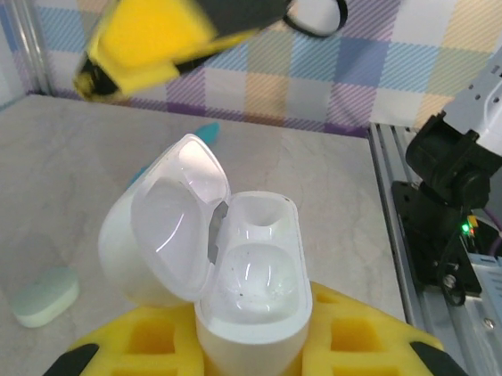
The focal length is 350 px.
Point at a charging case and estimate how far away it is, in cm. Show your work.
Position in the image: (180, 240)
Edge pixels: (133, 183), (306, 332)
Span in pixels = √((306 − 133)² + (332 − 183)²) = 228 px
Real span ≈ 3.8 cm
Distance from the camera = focal length × real span ÷ span in pixels = 350 × 3.8 ÷ 228 = 5.8 cm
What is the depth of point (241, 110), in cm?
76.5
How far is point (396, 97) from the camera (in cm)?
68.8
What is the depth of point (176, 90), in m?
0.768
